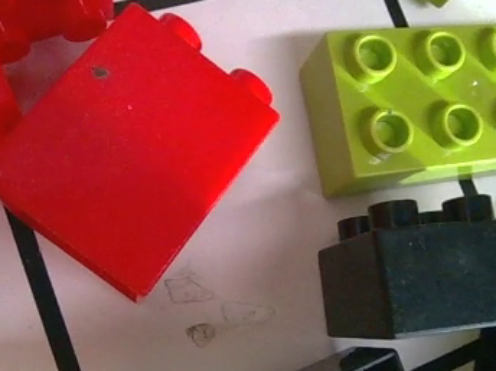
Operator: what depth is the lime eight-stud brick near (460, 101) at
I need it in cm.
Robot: 12.1 cm
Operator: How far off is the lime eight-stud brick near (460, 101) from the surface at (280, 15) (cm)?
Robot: 4.7 cm
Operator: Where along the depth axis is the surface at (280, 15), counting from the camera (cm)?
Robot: 13.9 cm
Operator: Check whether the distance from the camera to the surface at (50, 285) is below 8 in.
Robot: yes
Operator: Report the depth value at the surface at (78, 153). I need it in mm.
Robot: 90 mm
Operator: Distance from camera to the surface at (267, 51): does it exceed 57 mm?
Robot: yes
